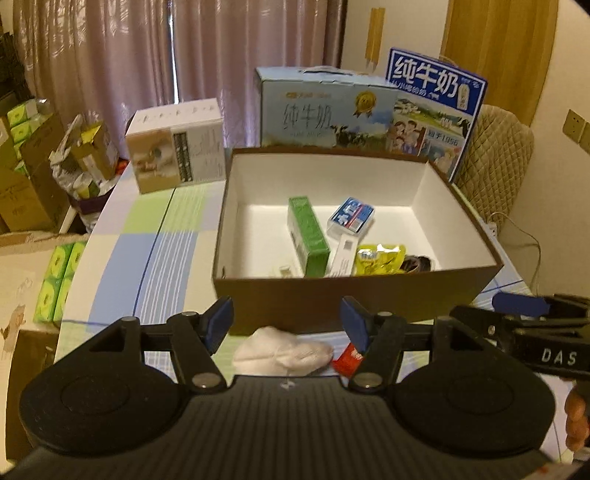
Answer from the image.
1. what is distance of the spot at pixel (478, 390) to the camera
Options: 0.4in | 1.9in | 0.9in
1.9in
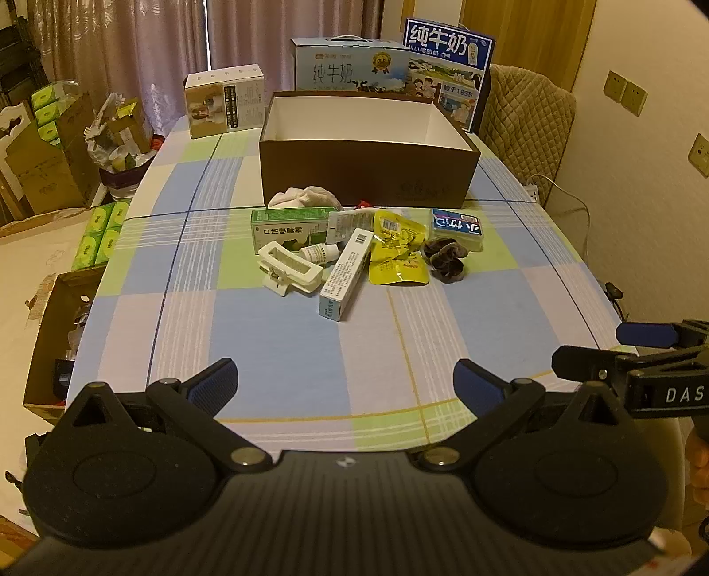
2. what is distance of the spot at pixel (435, 358) to the camera
Options: 22.3in | 14.1in
14.1in
